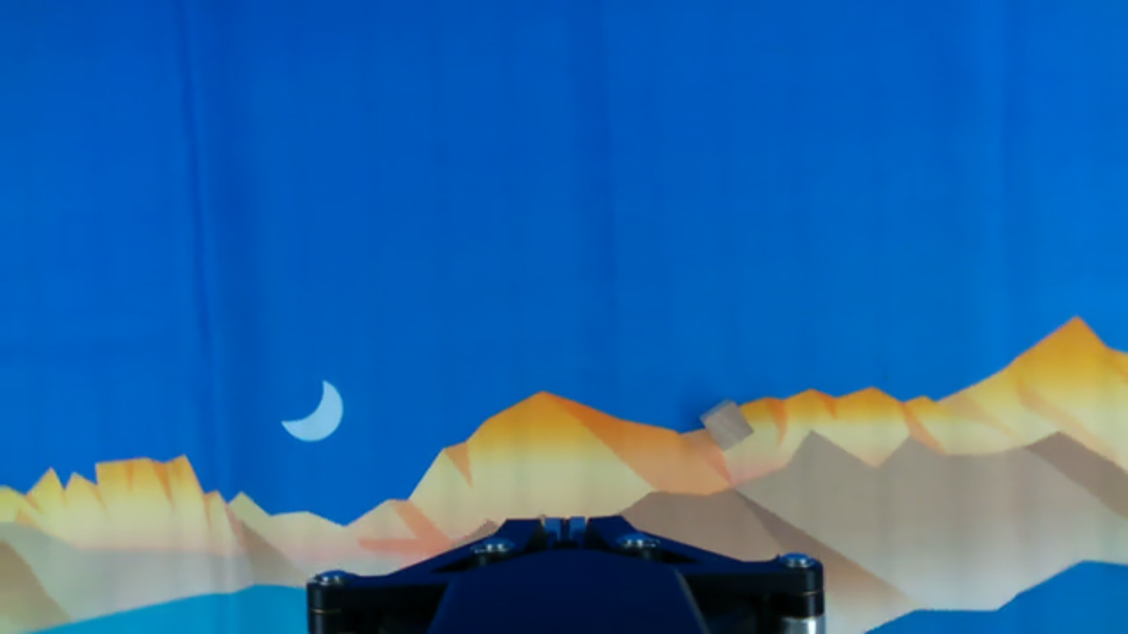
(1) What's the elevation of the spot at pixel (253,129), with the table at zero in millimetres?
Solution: 0
